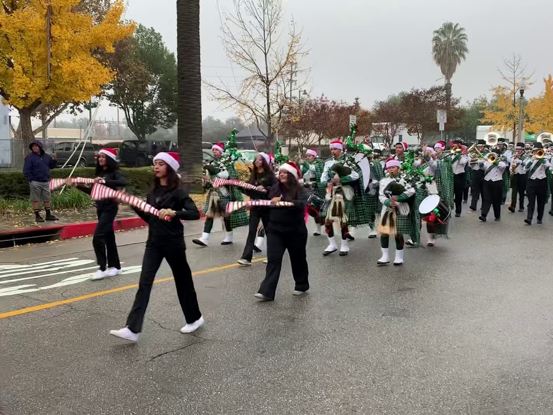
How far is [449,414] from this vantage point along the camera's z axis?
389cm

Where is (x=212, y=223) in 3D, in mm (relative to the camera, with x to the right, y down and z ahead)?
(-1142, 292, 10104)

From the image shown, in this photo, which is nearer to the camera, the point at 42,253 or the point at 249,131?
the point at 42,253

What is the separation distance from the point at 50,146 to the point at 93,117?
61.2 feet

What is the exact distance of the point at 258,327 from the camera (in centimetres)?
571

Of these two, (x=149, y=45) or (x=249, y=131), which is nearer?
(x=249, y=131)

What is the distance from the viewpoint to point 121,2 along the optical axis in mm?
16026

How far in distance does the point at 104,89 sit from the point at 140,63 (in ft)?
8.25

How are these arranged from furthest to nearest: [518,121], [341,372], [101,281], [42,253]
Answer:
[518,121]
[42,253]
[101,281]
[341,372]

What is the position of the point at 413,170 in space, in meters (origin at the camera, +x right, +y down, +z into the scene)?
(2.22, -0.59, 9.27)

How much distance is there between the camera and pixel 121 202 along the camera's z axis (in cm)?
547

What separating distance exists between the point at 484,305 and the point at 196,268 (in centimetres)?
403

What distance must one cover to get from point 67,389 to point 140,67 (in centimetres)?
2941

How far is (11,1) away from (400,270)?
1217cm

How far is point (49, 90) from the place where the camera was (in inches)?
574

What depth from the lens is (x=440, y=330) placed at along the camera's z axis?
5.67m

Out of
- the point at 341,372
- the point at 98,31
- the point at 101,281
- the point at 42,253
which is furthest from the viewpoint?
the point at 98,31

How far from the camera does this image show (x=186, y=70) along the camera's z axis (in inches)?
522

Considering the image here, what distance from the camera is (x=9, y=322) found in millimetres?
5718

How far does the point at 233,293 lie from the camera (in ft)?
23.0

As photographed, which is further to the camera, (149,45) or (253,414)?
(149,45)

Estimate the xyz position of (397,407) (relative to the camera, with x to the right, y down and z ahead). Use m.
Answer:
(0.85, 1.40, 3.99)

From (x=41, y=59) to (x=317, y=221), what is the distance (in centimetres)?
891
